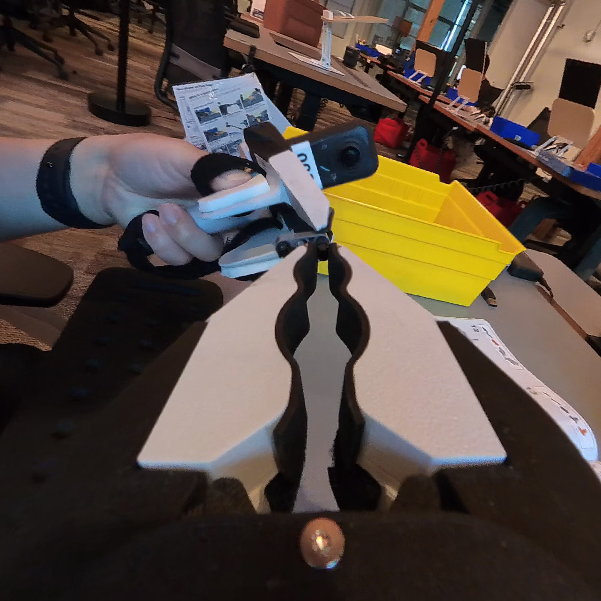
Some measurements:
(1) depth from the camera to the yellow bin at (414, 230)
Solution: Roughly 392 mm.
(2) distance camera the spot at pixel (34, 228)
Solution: Roughly 309 mm.
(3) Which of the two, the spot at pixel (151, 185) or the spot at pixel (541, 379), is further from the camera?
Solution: The spot at pixel (541, 379).
